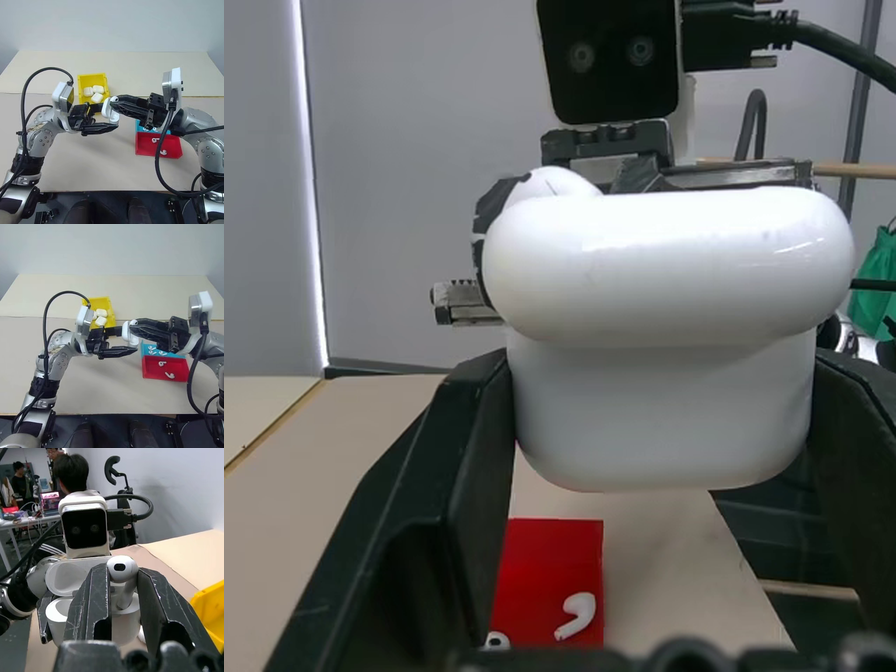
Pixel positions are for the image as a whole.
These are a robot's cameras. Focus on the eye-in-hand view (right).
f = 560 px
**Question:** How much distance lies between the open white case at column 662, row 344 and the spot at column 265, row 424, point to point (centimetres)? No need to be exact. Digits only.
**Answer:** 55

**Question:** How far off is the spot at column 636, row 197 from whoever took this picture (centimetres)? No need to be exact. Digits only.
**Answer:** 8

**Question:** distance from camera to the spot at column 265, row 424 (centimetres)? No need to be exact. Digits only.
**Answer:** 54

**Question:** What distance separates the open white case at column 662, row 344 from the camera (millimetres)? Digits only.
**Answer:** 77

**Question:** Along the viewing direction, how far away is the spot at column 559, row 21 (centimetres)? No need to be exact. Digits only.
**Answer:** 15

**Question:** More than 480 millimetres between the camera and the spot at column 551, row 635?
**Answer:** no

